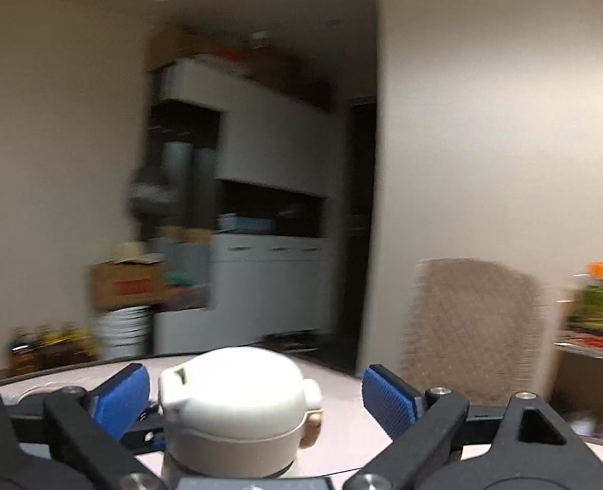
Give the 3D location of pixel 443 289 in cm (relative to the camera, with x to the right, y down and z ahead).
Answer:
(45.1, 13.3, 118.9)

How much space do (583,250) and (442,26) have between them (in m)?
0.978

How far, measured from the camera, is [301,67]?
291.3cm

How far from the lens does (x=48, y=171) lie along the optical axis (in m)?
1.896

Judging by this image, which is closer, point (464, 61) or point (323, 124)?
point (464, 61)

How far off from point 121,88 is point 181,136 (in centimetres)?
54.6

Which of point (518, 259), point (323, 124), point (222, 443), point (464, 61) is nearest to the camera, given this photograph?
point (222, 443)

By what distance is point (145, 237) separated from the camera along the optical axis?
244.2 cm

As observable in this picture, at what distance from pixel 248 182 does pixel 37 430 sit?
2.659 metres

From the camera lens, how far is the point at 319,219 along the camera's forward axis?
3.386 meters

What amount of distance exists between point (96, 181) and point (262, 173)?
112.7 centimetres

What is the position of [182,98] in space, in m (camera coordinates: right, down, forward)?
(-0.693, -0.893, 2.182)

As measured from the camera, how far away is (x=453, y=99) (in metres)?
1.320

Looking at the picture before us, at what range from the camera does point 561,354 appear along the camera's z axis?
0.949 meters

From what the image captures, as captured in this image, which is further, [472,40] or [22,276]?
[22,276]

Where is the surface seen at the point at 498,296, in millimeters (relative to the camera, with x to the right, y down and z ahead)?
(603, 142, 1085)

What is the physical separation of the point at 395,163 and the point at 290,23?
1.512 metres

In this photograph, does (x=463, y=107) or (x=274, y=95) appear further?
(x=274, y=95)

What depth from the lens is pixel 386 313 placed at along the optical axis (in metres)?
1.482

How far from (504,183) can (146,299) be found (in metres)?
1.913

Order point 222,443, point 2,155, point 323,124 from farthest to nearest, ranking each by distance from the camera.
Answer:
point 323,124 > point 2,155 > point 222,443

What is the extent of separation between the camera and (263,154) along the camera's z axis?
8.922 feet

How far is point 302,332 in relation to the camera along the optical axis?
123.80 inches
